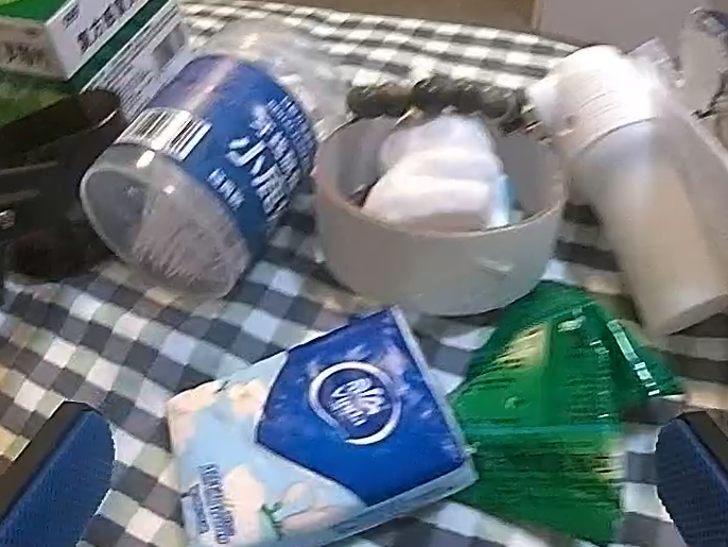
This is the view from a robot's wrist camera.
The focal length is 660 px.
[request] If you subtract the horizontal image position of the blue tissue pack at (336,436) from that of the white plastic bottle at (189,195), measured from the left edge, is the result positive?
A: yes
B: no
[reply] B
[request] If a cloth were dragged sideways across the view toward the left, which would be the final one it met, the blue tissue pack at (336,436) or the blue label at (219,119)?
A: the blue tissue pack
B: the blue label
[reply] B
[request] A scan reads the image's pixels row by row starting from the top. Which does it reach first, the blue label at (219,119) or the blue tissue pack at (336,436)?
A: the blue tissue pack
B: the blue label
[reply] B
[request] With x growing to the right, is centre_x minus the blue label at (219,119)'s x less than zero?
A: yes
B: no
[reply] B
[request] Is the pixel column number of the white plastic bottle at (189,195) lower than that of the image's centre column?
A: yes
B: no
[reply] A
